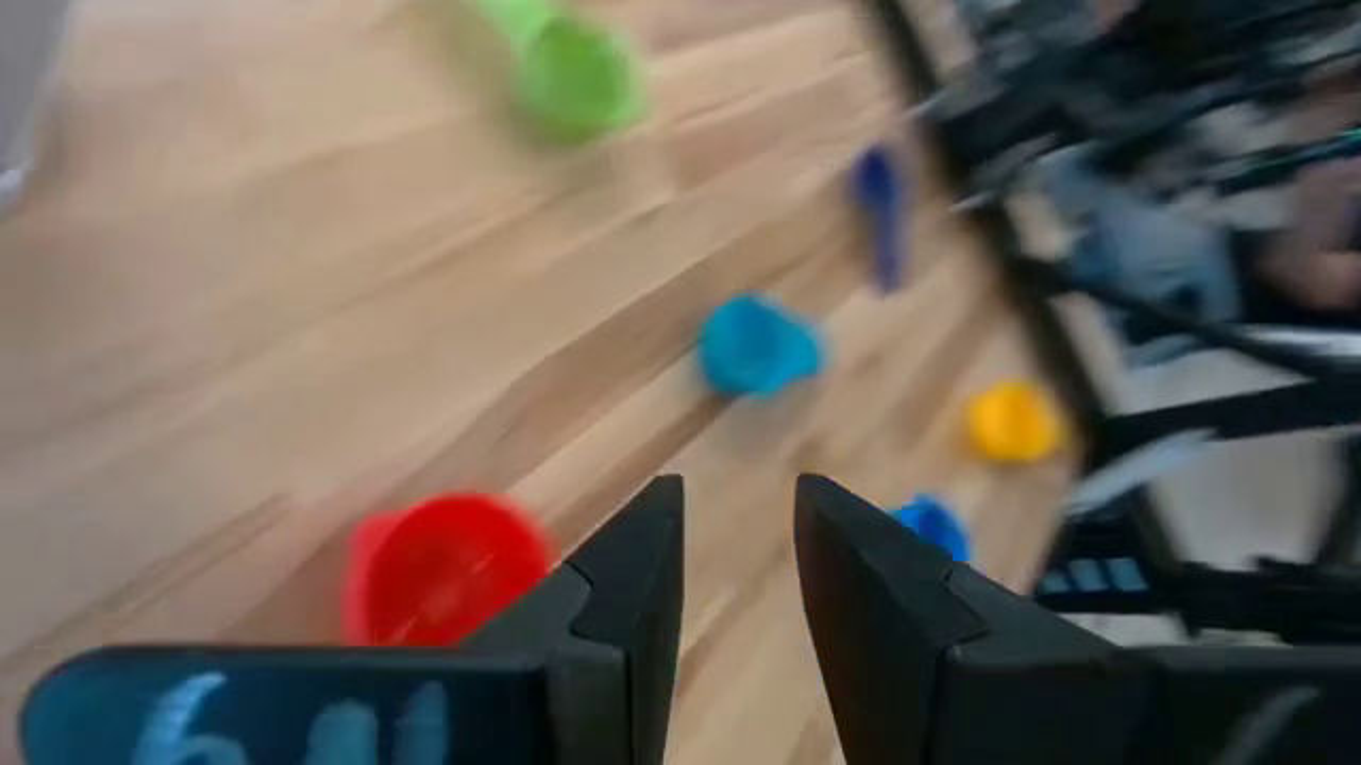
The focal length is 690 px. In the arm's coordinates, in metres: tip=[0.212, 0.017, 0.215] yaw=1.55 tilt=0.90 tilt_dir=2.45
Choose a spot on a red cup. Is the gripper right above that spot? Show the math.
Red cup: pixel (437, 572)
Going straight down, the gripper lands at: (386, 569)
Error right in the image ≈ 0.025 m
Error up in the image ≈ 0.001 m
Image right, in the arm's axes = (cos(yaw), sin(yaw)) = (cos(1.55), sin(1.55)) = (0.021, 1.000)
Image up, in the arm's axes = (-sin(yaw), cos(yaw)) = (-1.000, 0.021)
Move = error right × image right + error up × image up = 0.025 × (0.021, 1.000) + 0.001 × (-1.000, 0.021) = (0.000, 0.025) m
Goal = tip + move = (0.212, 0.017) + (0.000, 0.025) = (0.212, 0.042) m
Distance to move = √(0.000² + 0.025²) = 0.025 m
Lined up (within 0.02 m)? 0.025 ≥ 0.02, so no
